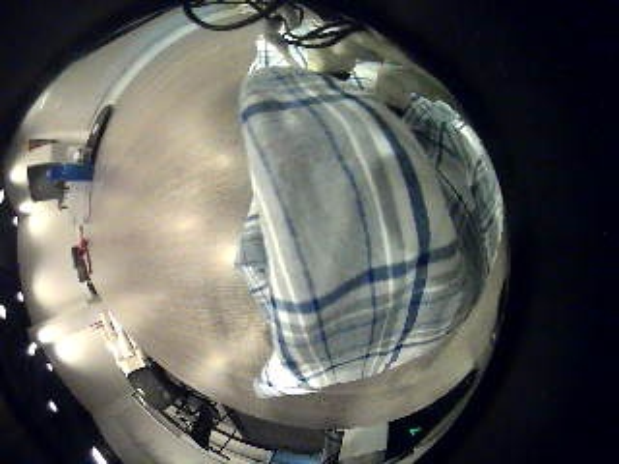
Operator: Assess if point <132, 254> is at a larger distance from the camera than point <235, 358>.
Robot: yes
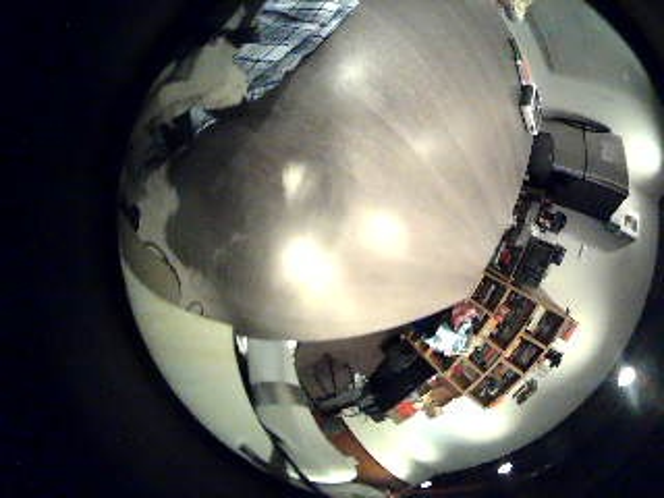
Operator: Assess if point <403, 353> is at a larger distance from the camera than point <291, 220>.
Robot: yes
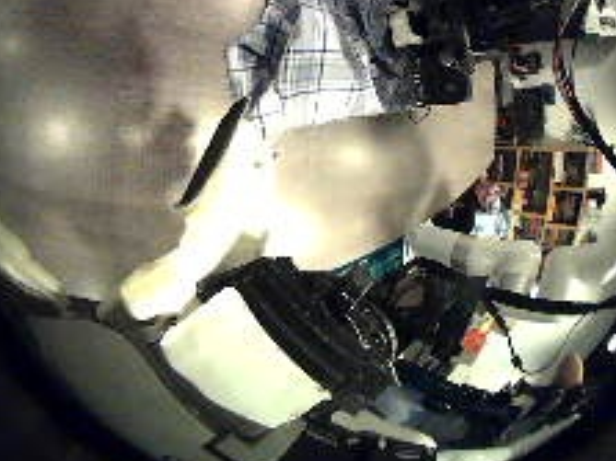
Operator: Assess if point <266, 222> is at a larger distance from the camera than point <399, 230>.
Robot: no
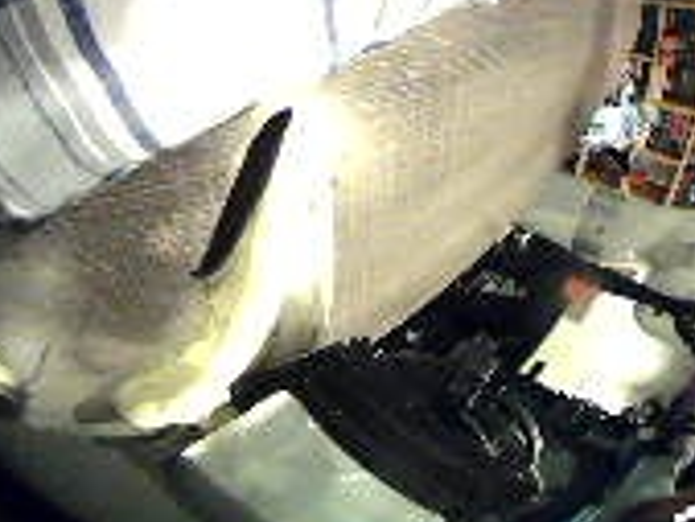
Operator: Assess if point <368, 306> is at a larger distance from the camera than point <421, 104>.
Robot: yes
